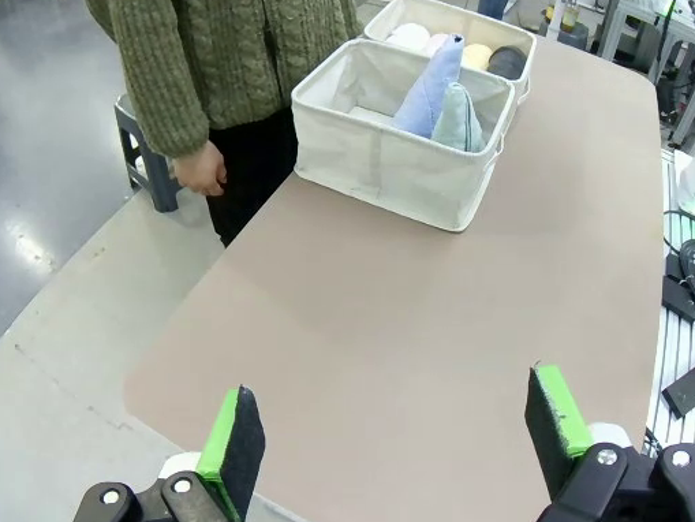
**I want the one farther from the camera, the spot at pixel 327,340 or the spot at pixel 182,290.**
The spot at pixel 182,290

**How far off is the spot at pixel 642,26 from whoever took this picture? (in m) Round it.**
~2.49 m

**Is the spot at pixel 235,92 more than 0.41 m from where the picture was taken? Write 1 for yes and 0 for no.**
1

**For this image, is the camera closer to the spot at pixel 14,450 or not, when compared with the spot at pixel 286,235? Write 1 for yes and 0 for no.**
0

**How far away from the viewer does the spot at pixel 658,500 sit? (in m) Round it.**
~0.08 m

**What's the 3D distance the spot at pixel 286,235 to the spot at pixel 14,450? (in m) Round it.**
~1.30 m

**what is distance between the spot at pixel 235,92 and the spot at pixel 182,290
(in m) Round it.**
~1.08 m

